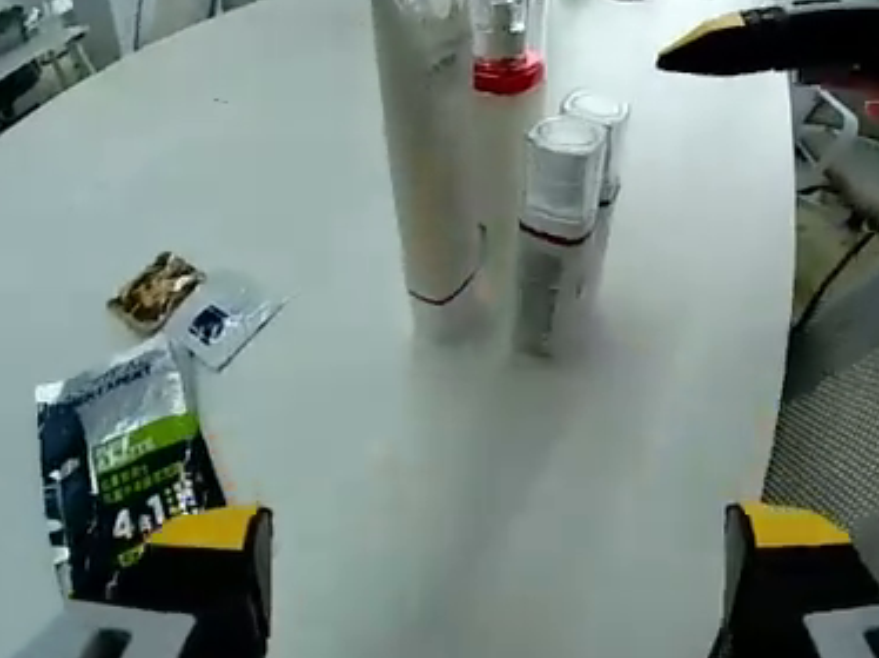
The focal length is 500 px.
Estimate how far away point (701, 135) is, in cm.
45.5
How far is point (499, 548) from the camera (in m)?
0.186
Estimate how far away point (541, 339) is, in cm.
24.5
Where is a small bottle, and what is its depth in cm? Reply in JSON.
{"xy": [567, 146], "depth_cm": 17.3}
